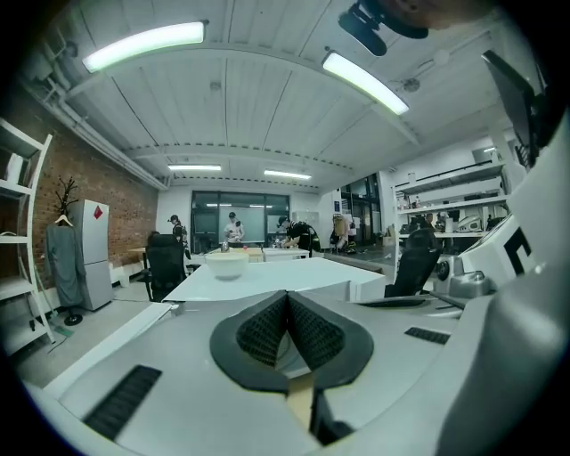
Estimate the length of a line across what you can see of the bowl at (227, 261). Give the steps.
Real size ≈ 8.7 cm
Edge pixels: (208, 265), (247, 265)
Size in pixels = 247 - 208 = 39 px
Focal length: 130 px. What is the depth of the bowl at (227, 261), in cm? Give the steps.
Distance from the camera = focal length × real size / size in pixels = 130 × 8.7 / 39 = 29.0 cm
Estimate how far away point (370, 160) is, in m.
2.881
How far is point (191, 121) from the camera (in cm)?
157.5
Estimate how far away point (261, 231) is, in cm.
472.5
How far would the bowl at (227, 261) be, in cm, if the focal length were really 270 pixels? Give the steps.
Distance from the camera = focal length × real size / size in pixels = 270 × 8.7 / 39 = 60.2 cm
